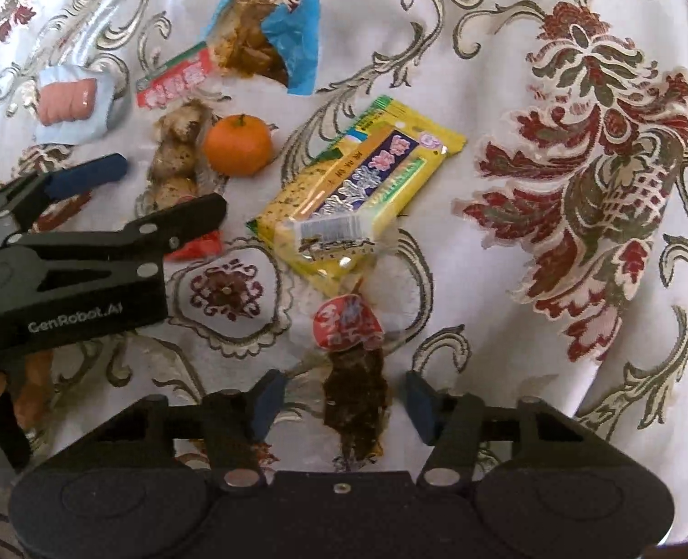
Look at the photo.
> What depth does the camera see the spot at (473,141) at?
The spot at (473,141) is at a depth of 16.2 centimetres.
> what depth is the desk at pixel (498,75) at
Looking through the camera, the desk at pixel (498,75) is about 15.2 centimetres away.
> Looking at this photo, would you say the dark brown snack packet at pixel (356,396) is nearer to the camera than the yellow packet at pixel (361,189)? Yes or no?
Yes.
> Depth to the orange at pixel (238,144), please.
The estimated depth of the orange at pixel (238,144) from the camera is 15.9 centimetres.
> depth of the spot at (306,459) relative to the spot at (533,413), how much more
Seen from the camera, the spot at (306,459) lies further off than the spot at (533,413) by about 8.1 centimetres.
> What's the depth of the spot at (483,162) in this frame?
From the lens, the spot at (483,162) is about 15.6 centimetres away.
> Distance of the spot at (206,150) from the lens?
Measured from the camera, the spot at (206,150) is 16.3 centimetres away.
